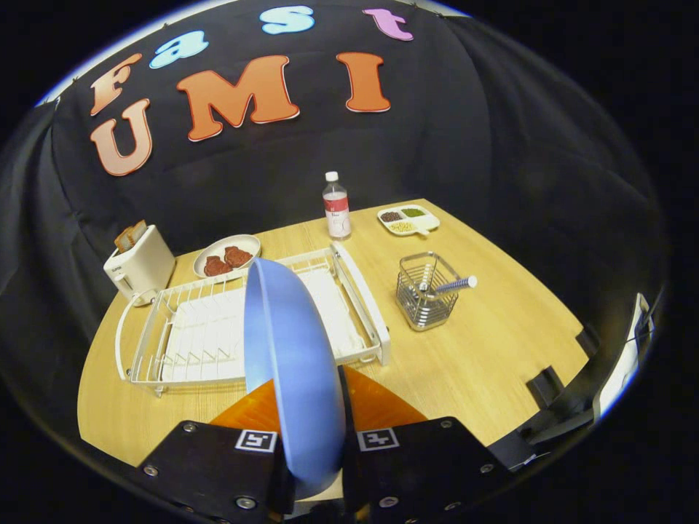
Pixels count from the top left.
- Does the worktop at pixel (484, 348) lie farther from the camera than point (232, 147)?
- nope
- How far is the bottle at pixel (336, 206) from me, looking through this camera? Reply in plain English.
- The bottle at pixel (336, 206) appears at a camera distance of 535 millimeters.
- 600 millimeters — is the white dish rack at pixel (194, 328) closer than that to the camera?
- yep
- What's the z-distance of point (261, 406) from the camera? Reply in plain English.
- The picture puts point (261, 406) at a depth of 83 millimeters.
